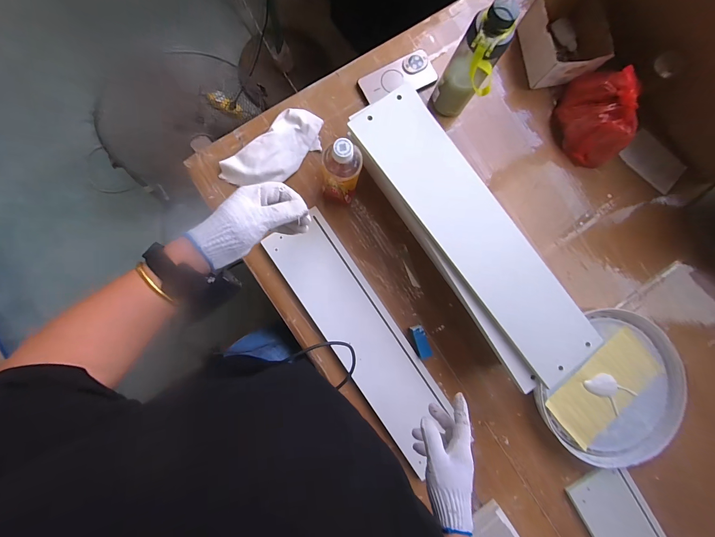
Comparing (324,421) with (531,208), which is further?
(531,208)

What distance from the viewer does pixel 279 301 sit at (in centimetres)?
61.2

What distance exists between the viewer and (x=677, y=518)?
0.760 meters

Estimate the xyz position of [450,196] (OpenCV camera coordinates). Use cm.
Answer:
(17.7, -13.8, 58.1)

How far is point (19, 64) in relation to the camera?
154.0cm

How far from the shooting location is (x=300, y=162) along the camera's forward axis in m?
0.623

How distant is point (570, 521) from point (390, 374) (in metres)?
0.494

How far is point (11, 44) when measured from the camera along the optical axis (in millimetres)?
1500

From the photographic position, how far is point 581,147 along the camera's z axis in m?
0.681

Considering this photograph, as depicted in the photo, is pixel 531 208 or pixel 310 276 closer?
pixel 310 276

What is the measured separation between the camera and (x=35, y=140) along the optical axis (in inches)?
66.24

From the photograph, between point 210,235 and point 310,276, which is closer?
point 210,235

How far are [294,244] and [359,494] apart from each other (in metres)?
0.433

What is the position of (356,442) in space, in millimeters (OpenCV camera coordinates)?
(-2, 276, 481)

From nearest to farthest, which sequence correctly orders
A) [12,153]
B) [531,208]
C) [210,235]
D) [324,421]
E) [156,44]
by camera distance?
[210,235]
[324,421]
[531,208]
[12,153]
[156,44]

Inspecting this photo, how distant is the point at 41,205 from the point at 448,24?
74.31 inches

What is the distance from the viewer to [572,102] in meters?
0.650

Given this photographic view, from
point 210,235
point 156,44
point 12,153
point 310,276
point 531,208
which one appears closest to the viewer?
point 210,235

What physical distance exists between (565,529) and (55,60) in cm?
282.4

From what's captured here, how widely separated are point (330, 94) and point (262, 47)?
1.059 m

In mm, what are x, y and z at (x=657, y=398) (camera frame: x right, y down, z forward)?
(650, 280, 657)

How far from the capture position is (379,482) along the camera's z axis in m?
0.454

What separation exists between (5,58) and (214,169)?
1.893 meters
